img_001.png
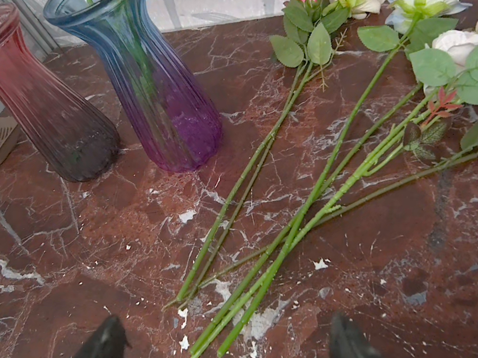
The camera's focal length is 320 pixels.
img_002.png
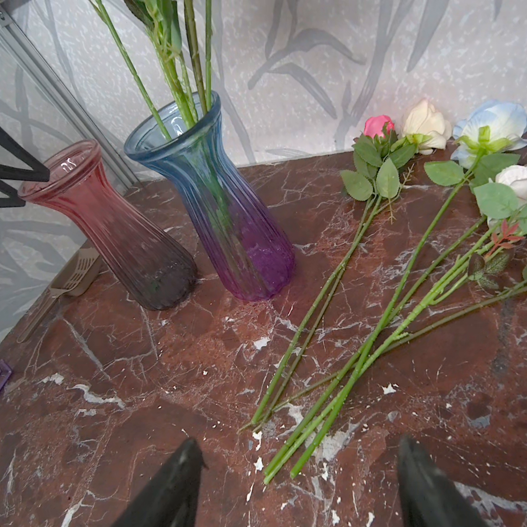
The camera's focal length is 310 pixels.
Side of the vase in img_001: left.
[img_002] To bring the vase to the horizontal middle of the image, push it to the right.
